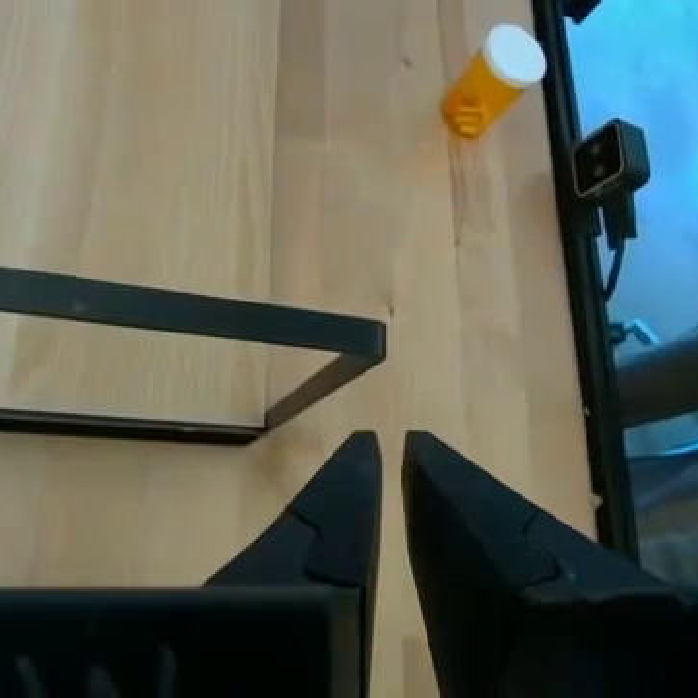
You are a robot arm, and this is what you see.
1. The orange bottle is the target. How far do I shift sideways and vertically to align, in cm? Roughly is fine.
right 10, up 9
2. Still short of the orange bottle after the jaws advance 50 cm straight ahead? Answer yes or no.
No.
